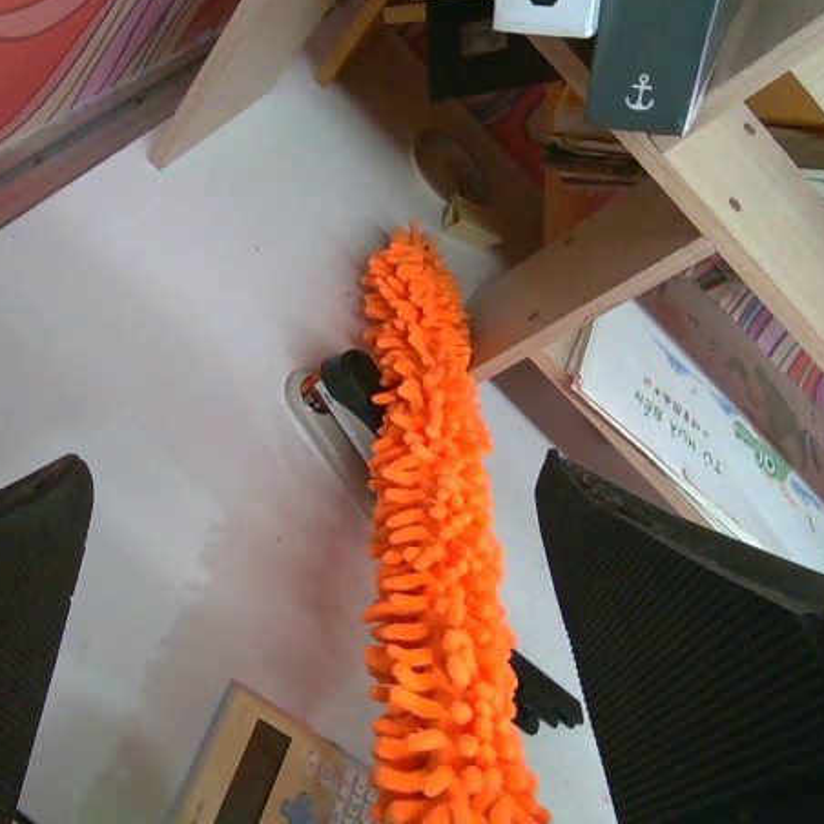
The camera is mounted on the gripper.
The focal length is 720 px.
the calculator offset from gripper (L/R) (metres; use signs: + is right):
-0.03
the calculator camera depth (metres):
0.36
